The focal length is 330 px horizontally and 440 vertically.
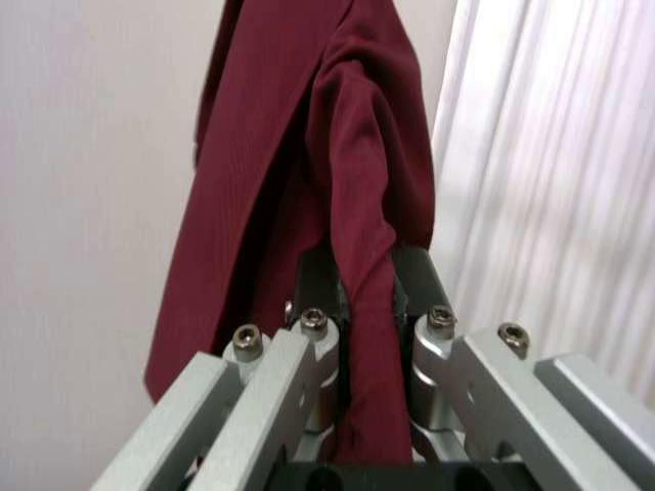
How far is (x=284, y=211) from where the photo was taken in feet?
0.477

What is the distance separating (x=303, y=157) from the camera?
13.9 centimetres

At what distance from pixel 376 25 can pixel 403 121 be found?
3.0cm

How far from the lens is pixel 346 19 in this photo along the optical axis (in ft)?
0.417

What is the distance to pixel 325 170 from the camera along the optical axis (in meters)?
0.131

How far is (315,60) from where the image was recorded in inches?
5.10

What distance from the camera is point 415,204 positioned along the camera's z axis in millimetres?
140

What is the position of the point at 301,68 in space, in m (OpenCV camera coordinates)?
(-0.009, -0.053, 0.131)

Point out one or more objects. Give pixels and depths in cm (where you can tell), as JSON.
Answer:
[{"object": "pale curtain", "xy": [553, 153]}, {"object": "dark red garment", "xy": [297, 122], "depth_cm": 13.6}]

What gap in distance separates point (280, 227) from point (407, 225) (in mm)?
55

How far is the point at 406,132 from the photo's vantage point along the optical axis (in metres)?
0.137

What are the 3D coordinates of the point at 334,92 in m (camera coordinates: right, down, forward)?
(0.004, -0.043, 0.122)

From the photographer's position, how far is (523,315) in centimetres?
58.2
